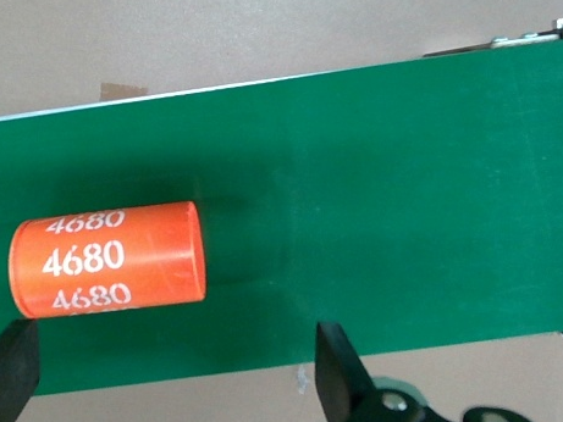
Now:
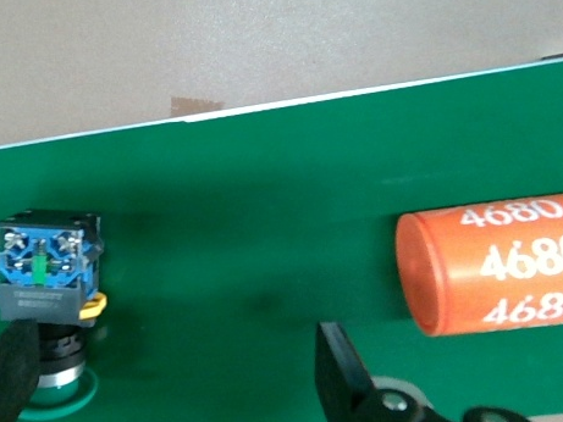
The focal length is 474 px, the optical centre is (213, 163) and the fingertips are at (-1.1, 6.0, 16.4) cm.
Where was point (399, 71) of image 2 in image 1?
[302, 63]
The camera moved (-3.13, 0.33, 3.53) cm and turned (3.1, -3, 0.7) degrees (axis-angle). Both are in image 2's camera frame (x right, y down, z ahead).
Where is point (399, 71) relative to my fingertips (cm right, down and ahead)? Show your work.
Same point in image 1: (302, 63)
Lens distortion: small
With the camera's turn undone = (302, 63) rotated by (-3.1, 3, -0.7) degrees = (326, 87)
Parallax in x = 326 - 399 = -73 px
Pixels from centre = 326 - 213 = 113 px
Depth = (focal length * move right - pixels from centre * move ahead) / parallax = (474 * (-3.13) - 113 * 3.53) / (-73) = (-1483.62 - 398.89) / (-73) = -1882.51 / (-73) = 25.8 cm
Right of the camera = (x - centre x) * depth / focal length = (399 - 213) * 25.8 / 474 = 10.1 cm
Down from the camera = (y - centre y) * depth / focal length = (71 - 163) * 25.8 / 474 = -5.0 cm
From the fingertips = (right, down, depth) - fingertips = (10.1, -5.0, 25.8) - (-1.1, 6.0, 16.4) = (11.2, -11.0, 9.4) cm
If I closed now, would that point be between the fingertips? no
